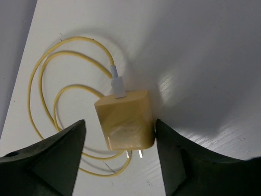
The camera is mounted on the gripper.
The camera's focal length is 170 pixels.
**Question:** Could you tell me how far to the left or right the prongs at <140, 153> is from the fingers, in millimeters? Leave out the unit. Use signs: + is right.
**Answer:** 20

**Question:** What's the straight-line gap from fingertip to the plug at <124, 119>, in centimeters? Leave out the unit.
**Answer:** 2.5

